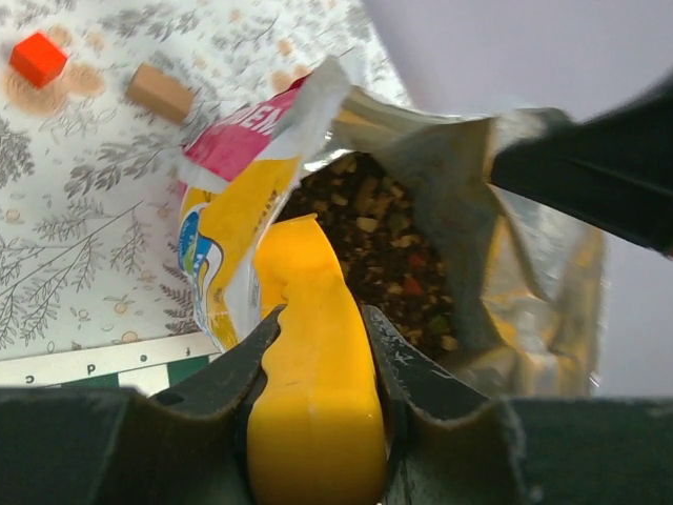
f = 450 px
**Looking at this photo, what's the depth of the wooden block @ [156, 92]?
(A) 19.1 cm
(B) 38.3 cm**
(B) 38.3 cm

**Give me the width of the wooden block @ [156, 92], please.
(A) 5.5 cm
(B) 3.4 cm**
(B) 3.4 cm

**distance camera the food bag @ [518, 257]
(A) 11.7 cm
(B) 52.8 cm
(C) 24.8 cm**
(C) 24.8 cm

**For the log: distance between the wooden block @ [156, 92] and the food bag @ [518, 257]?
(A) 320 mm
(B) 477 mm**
(A) 320 mm

